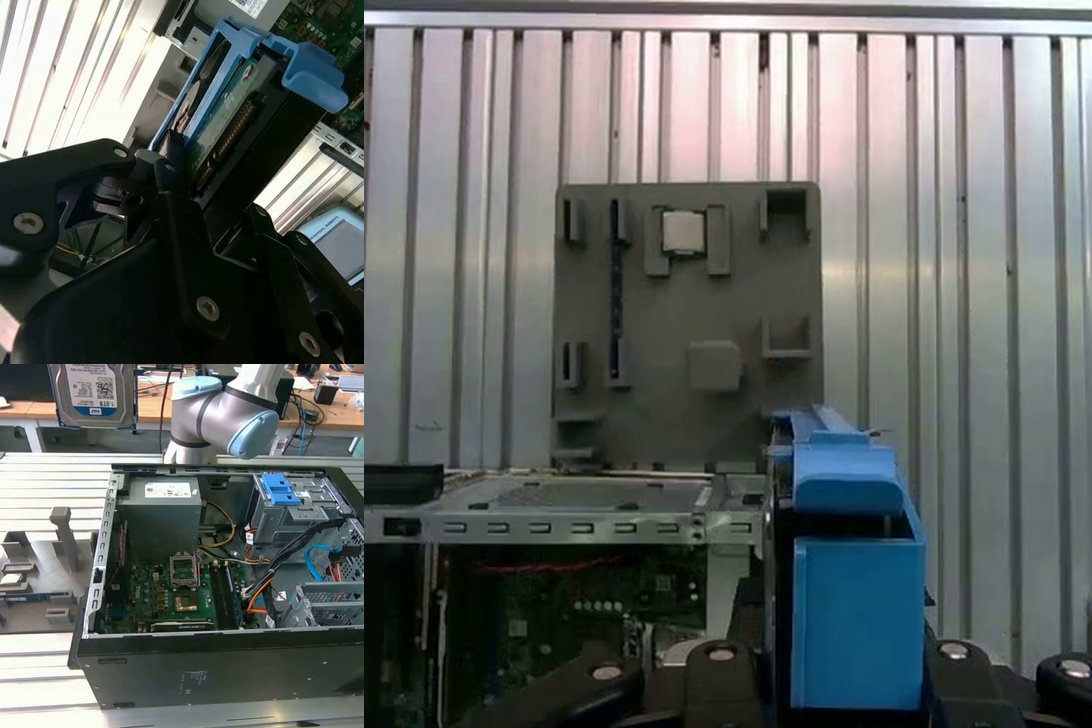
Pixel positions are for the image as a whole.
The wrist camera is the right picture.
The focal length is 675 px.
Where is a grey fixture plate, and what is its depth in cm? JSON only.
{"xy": [687, 317], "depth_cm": 52.0}
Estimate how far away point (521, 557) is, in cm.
50.0
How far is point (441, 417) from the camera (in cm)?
52.2
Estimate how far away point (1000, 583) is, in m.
0.523
